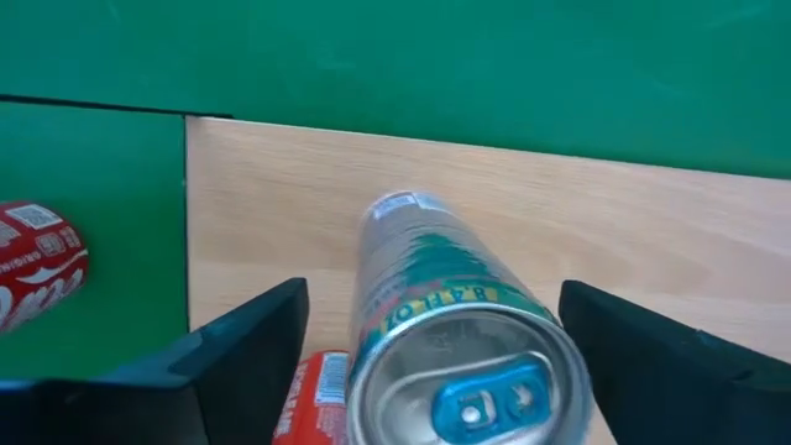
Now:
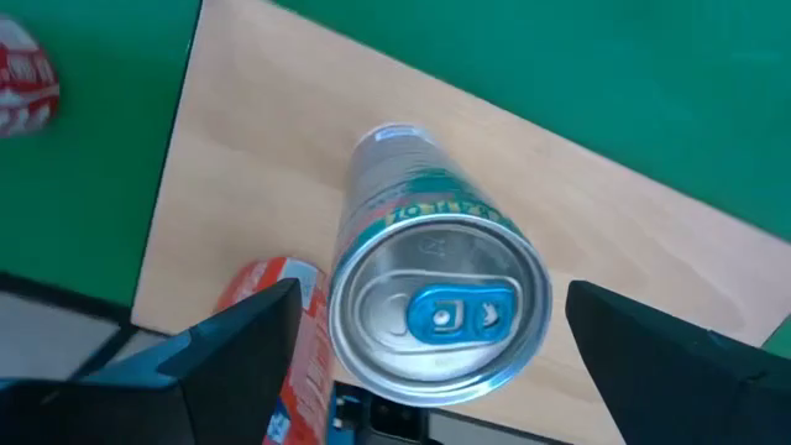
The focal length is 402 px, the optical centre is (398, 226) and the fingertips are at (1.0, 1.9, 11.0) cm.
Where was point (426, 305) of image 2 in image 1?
[450, 406]
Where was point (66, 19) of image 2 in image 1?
[79, 187]
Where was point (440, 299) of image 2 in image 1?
[463, 396]
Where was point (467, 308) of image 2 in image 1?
[496, 397]
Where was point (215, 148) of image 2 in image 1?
[232, 268]
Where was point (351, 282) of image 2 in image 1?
[365, 399]
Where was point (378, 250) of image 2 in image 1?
[382, 362]
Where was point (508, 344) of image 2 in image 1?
[556, 422]
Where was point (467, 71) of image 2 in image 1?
[449, 120]
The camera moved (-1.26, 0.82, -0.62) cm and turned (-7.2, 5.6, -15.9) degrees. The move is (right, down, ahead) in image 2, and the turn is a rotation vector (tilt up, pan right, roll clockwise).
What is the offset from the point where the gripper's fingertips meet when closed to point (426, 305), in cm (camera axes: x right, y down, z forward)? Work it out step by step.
Match in image 1: (450, 406)
Lens distortion: small
With the camera's turn undone = (450, 406) rotated by (7.2, -5.6, 15.9) degrees = (367, 350)
Parallax in x = 367 - 426 = -59 px
Pixels from centre = 367 - 398 = -31 px
Depth = (focal length * move right - pixels from centre * move ahead) / parallax = (402 * (-1.26) - (-31) * (-0.62)) / (-59) = (-506.52 - 19.22) / (-59) = -525.74 / (-59) = 8.9 cm
Right of the camera = (x - centre x) * depth / focal length = (426 - 398) * 8.9 / 402 = 0.6 cm
Down from the camera = (y - centre y) * depth / focal length = (305 - 226) * 8.9 / 402 = 1.7 cm
Offset = (right, down, depth) - fingertips = (0.6, 1.7, 8.9) - (1.0, 1.9, 11.0) = (-0.4, -0.2, -2.1) cm
Between the fingers? yes
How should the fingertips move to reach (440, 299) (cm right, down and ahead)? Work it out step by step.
Match in image 1: (463, 396)
Lens distortion: small
With the camera's turn undone = (463, 396) rotated by (7.2, -5.6, 15.9) degrees = (382, 344)
Parallax in x = 382 - 440 = -58 px
Pixels from centre = 382 - 398 = -16 px
Depth = (focal length * move right - pixels from centre * move ahead) / parallax = (402 * (-1.26) - (-16) * (-0.62)) / (-58) = (-506.52 - 9.92) / (-58) = -516.44 / (-58) = 8.9 cm
Right of the camera = (x - centre x) * depth / focal length = (440 - 398) * 8.9 / 402 = 0.9 cm
Down from the camera = (y - centre y) * depth / focal length = (299 - 226) * 8.9 / 402 = 1.6 cm
Offset = (right, down, depth) - fingertips = (0.9, 1.6, 8.9) - (1.0, 1.9, 11.0) = (-0.1, -0.3, -2.1) cm
Between the fingers? yes
